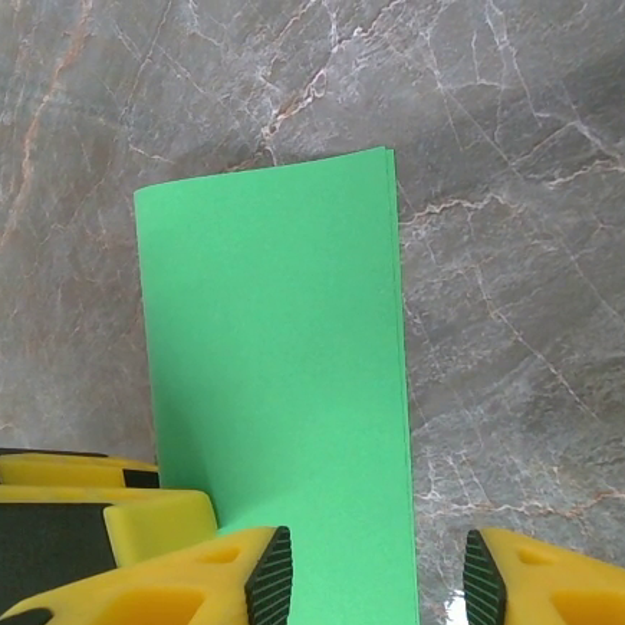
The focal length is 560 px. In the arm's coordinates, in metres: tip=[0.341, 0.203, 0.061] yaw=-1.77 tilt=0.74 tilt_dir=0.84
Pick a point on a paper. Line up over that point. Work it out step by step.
Paper: at (278, 359)
Going straight down, the gripper lands at: (498, 477)
Gap right in the picture ≈ -0.065 m
Gap up in the picture ≈ 0.023 m
Picture right, in the arm's axes = (cos(yaw), sin(yaw)) = (cos(-1.77), sin(-1.77)) = (-0.198, -0.980)
Picture up, in the arm's axes = (-sin(yaw), cos(yaw)) = (0.980, -0.198)
Move = gap right × picture right + gap up × picture up = -0.065 × (-0.198, -0.980) + 0.023 × (0.980, -0.198) = (0.035, 0.059) m
New position = tip + move = (0.341, 0.203) + (0.035, 0.059) = (0.376, 0.262) m
Distance to move = √(0.035² + 0.059²) = 0.069 m
Lined up before the move (within 0.02 m)? 0.069 ≥ 0.02, so no
